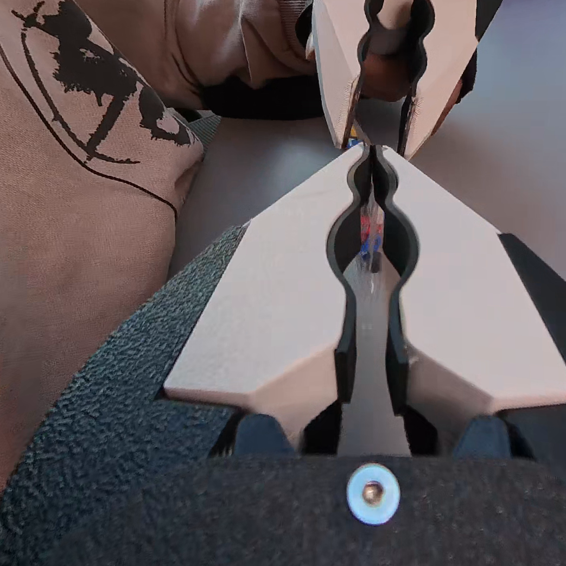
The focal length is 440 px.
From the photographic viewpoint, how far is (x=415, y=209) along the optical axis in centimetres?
9.6

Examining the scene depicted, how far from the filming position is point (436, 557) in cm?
5.0

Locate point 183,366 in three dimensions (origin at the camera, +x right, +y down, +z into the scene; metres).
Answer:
(-0.014, 0.011, 0.077)

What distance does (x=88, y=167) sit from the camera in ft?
0.95

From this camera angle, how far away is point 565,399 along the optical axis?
0.06m

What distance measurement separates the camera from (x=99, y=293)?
0.926 feet

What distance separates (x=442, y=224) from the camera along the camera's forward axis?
0.09 m

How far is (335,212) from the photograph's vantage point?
0.10 metres

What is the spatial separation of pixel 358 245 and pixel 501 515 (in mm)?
72

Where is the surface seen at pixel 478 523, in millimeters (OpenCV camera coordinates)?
(22, 25, 50)

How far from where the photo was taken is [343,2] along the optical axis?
15.5 centimetres

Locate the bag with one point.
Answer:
(371, 231)
